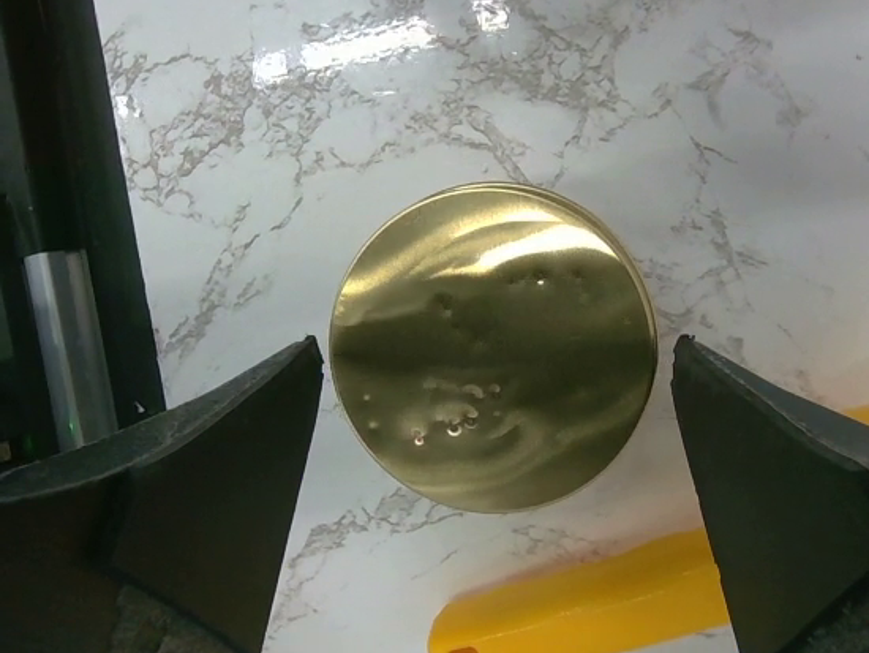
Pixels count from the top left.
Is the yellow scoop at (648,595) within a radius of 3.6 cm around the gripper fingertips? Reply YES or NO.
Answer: NO
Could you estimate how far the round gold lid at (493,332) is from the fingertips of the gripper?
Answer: 8 mm
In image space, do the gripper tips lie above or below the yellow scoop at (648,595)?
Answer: above
